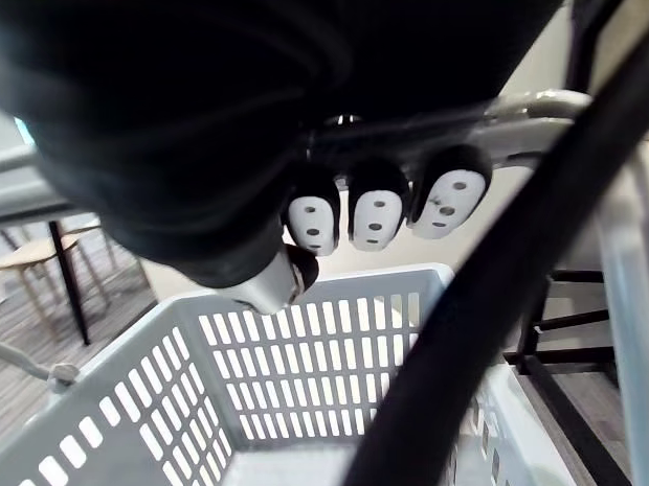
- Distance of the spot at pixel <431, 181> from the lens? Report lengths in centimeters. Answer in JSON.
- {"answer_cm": 7.9}
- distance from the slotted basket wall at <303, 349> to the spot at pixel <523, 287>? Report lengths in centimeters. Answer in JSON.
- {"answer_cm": 26.6}
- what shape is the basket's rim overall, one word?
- rectangular
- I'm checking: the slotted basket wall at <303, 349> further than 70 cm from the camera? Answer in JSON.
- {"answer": false}
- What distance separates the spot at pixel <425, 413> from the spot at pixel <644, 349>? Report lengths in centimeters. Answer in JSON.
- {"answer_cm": 5.5}
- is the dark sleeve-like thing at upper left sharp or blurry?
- a bit blurry
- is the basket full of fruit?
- no, none visible
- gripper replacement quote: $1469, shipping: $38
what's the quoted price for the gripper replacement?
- $1469
